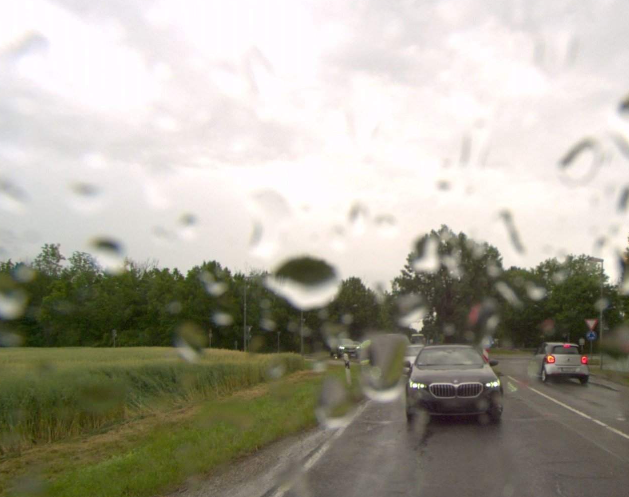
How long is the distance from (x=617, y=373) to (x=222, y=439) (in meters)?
19.5

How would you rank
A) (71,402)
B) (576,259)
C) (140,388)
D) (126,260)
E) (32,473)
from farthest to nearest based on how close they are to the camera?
(126,260), (576,259), (140,388), (71,402), (32,473)

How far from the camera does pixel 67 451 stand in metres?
8.54

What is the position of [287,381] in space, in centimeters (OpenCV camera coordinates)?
(-100, 523, 1819)

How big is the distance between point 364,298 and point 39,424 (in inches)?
2231

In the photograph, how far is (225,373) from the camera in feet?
51.2

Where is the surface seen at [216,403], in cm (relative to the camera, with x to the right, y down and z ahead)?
(-270, 438, 1330)

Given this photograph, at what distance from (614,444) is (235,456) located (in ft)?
18.7

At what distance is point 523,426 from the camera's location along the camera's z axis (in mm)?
7455

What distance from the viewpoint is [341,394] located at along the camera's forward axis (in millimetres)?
11662

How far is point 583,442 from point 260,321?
56.1 metres

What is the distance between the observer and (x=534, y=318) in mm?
57748

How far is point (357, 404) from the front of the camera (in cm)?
1139

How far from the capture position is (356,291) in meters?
65.7

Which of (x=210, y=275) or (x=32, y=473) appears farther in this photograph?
(x=210, y=275)

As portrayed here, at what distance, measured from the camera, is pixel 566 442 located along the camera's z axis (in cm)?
606

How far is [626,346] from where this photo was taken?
184 ft

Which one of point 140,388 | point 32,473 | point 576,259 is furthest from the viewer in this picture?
point 576,259

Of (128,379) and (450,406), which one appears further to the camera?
(128,379)

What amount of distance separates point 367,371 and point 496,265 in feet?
95.6

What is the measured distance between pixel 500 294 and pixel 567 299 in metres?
22.7

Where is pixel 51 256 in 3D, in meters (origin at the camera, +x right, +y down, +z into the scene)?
(-33.58, 2.12, 72.41)
